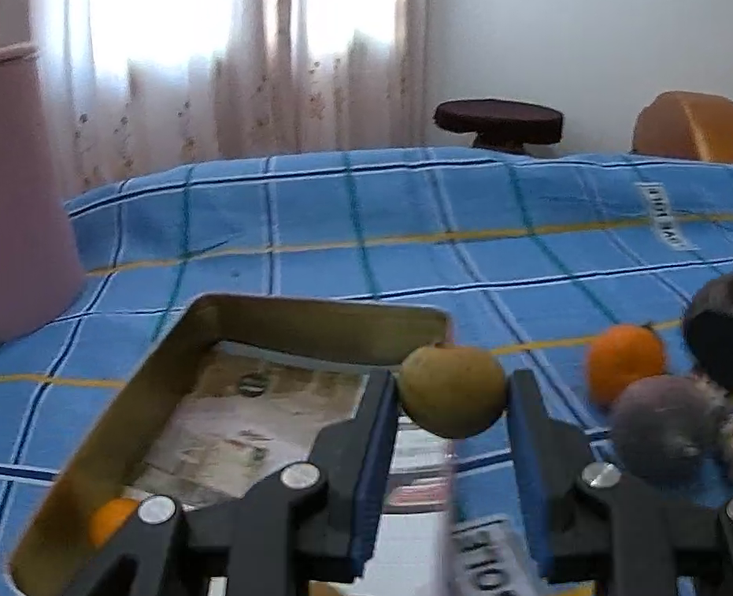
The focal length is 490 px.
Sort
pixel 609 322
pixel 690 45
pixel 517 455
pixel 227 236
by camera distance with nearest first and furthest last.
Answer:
pixel 517 455 < pixel 609 322 < pixel 227 236 < pixel 690 45

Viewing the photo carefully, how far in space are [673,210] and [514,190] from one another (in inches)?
7.16

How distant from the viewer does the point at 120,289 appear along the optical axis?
36.7cm

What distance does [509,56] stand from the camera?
2236 millimetres

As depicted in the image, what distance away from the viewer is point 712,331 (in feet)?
0.331

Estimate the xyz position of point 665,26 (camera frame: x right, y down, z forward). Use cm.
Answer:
(146.2, -137.5, 179.5)

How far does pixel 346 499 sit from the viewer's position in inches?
3.07

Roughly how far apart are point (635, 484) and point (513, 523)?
13.0 centimetres

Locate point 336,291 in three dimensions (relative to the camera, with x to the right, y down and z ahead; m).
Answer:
(-0.022, -0.005, 0.357)

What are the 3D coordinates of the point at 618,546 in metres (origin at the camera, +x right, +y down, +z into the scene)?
(0.035, 0.038, 0.058)

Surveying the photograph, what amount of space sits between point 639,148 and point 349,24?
1367mm

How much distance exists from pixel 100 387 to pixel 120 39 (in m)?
0.998

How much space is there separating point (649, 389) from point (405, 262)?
233 mm

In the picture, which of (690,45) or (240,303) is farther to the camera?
(690,45)

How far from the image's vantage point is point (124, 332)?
1.032 ft

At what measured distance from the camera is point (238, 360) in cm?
28.0

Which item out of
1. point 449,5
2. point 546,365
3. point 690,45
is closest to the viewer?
point 546,365

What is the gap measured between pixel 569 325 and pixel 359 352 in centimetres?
14.3

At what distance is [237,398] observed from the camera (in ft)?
0.848

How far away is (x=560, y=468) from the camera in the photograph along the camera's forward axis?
0.258 ft

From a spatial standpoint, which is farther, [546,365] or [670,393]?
[546,365]

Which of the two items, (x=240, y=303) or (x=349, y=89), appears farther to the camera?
(x=349, y=89)

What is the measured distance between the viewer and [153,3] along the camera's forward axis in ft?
3.111
